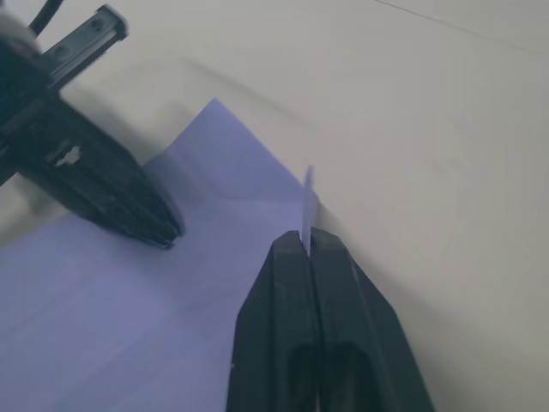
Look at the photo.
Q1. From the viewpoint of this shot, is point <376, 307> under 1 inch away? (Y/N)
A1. N

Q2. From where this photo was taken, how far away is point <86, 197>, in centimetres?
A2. 12.8 centimetres

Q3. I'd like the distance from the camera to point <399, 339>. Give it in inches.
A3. 2.4 inches

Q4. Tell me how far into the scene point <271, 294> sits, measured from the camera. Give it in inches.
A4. 2.6 inches

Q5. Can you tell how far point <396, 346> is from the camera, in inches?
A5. 2.3 inches

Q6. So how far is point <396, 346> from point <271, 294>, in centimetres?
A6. 2.5 centimetres

